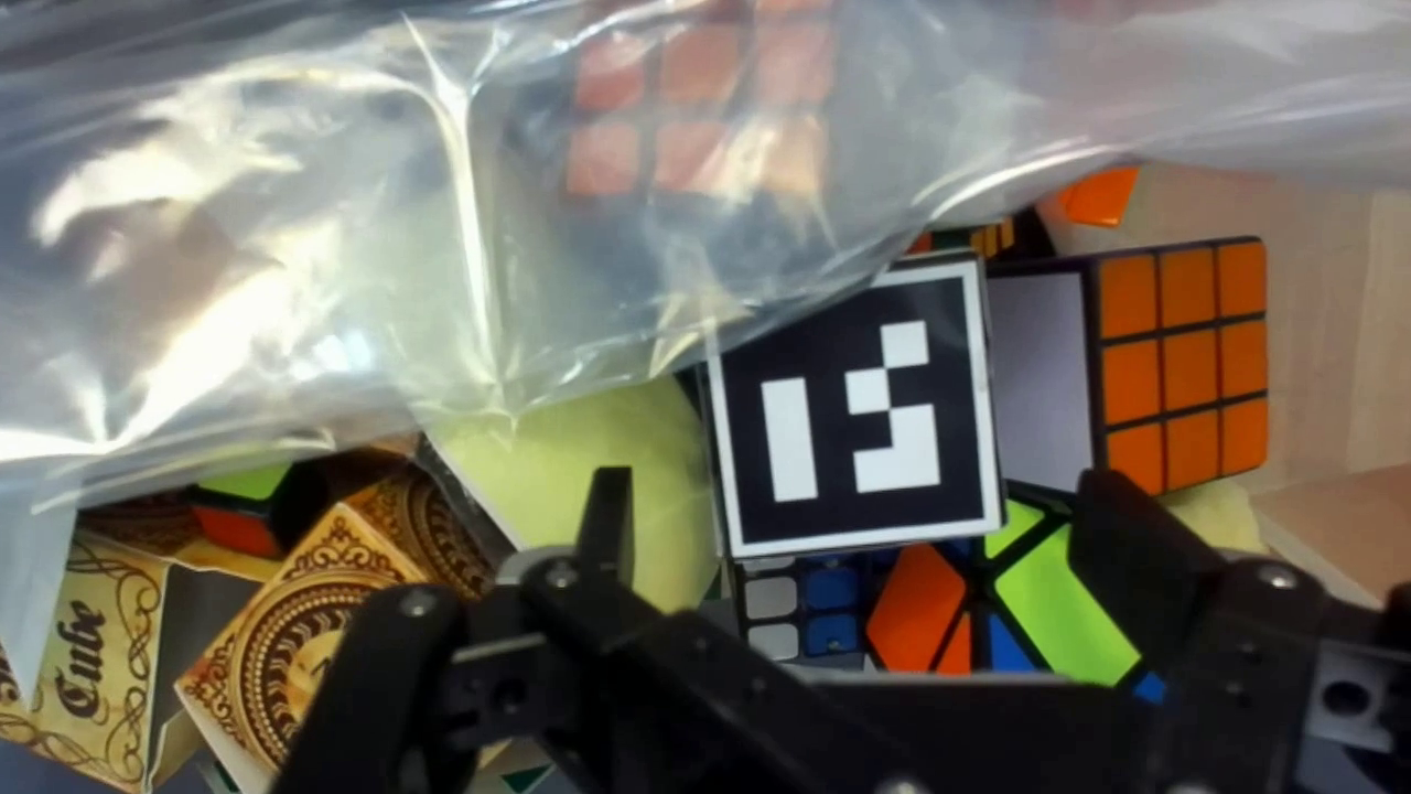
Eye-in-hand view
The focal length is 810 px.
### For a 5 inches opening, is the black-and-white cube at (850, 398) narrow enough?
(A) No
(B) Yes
B

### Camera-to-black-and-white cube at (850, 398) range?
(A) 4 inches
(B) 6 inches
B

